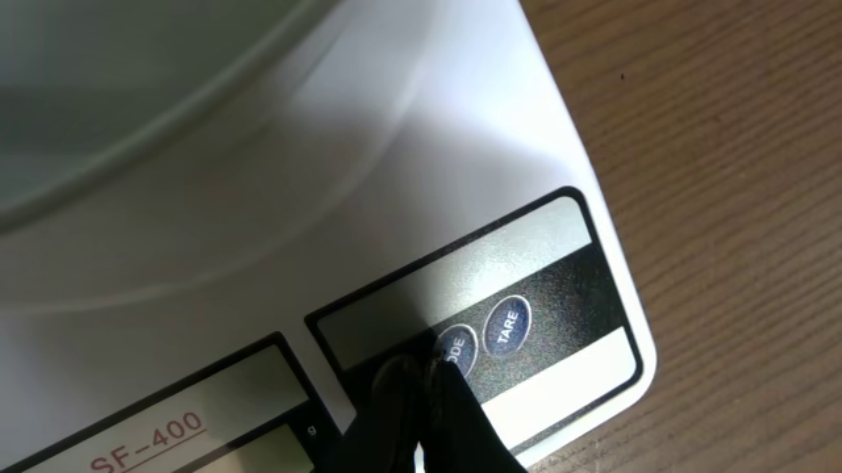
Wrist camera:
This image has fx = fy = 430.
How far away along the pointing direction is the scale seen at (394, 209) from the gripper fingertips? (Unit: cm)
1.2 centimetres
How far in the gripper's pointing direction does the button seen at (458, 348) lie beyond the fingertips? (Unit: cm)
0.6 centimetres
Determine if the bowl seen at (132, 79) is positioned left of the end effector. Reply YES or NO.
YES
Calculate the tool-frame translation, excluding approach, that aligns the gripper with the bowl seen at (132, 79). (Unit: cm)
6.1 centimetres left / 6.3 centimetres up
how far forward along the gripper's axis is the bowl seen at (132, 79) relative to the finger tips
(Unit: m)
0.024 metres
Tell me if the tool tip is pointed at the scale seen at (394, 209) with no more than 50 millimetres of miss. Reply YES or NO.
YES
